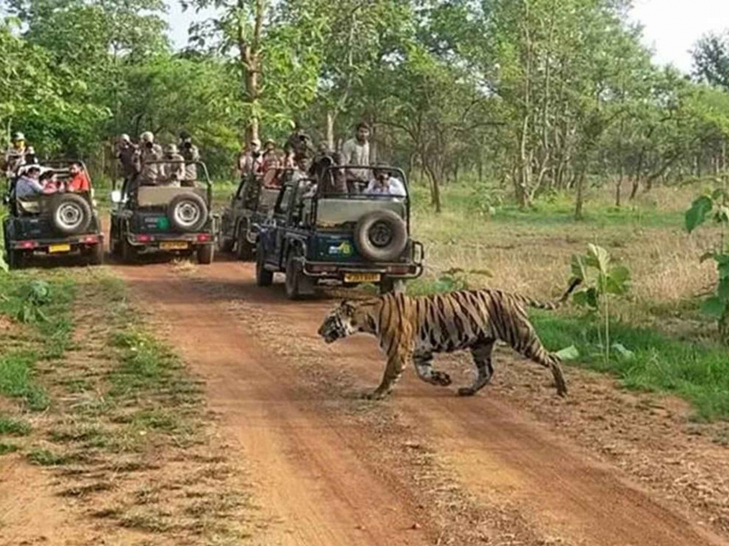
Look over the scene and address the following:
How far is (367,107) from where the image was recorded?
3829 centimetres

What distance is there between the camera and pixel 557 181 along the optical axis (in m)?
41.5

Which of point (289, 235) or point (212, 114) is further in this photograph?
point (212, 114)

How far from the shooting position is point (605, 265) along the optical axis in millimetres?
10098

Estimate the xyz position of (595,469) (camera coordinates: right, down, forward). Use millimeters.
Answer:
(1431, 1218, 6740)

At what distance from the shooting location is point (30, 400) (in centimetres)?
828

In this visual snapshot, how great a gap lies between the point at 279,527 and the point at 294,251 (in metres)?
8.69

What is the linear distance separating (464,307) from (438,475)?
228 centimetres

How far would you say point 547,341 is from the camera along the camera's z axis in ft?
35.9

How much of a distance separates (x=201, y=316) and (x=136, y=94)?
31.3 metres

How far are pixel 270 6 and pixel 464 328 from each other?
703 inches

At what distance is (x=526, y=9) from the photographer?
3394cm

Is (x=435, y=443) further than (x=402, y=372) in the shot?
No

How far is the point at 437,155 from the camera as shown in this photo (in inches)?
1521

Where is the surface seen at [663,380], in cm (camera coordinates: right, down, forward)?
(254, 91, 926)

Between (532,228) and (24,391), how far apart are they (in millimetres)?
19736

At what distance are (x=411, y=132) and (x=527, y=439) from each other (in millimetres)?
31094

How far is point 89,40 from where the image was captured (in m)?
38.0

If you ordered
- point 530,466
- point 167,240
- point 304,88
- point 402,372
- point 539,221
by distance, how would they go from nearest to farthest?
point 530,466, point 402,372, point 167,240, point 304,88, point 539,221

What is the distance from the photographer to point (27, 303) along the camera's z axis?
987 centimetres

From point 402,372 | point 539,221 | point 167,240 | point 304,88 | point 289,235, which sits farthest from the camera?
point 539,221

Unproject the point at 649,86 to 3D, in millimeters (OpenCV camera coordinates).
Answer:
(9835, -6444, 37557)

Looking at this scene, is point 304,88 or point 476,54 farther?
point 476,54
